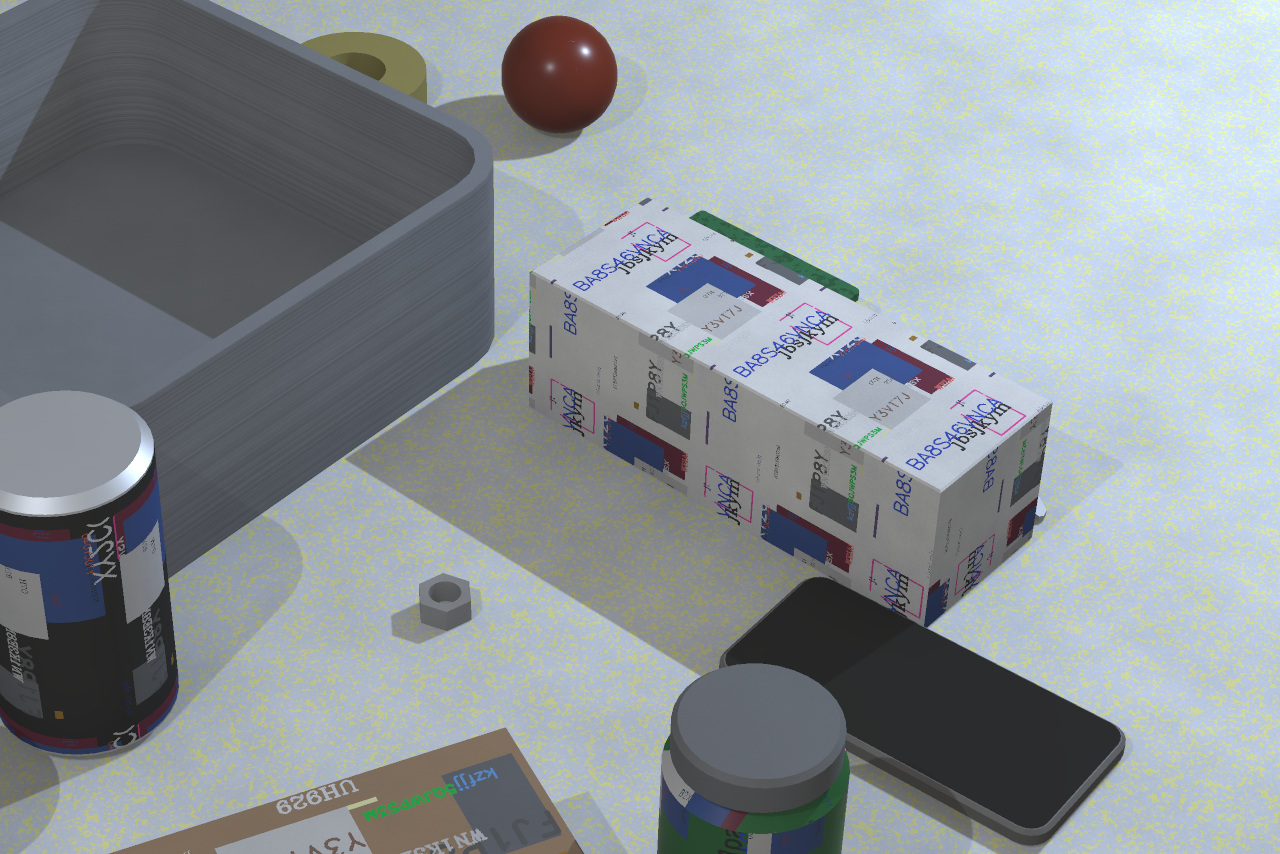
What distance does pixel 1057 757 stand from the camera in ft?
3.31

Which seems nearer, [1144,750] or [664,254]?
[1144,750]

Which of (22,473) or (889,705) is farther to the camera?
(889,705)

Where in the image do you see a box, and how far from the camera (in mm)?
[787,408], 1064 mm

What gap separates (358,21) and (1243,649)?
0.58m

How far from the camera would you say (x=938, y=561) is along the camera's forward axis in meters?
1.05

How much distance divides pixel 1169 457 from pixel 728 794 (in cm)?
35.8

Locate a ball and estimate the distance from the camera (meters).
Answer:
(559, 74), 1.299 meters

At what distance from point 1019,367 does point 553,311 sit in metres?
0.21

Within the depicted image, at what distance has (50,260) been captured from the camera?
124.0 cm

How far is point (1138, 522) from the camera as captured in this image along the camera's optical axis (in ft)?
3.69

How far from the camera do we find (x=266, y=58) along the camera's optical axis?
1231mm

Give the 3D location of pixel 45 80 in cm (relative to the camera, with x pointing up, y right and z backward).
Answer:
(15.7, -26.9, -126.5)

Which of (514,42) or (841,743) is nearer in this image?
(841,743)

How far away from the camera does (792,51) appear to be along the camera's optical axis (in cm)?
140.2

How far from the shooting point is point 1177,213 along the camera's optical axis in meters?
1.30

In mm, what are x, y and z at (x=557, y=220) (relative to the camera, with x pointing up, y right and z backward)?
(94, -38, -1281)

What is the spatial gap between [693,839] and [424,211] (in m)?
0.34

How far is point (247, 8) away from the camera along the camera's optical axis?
142.0 cm
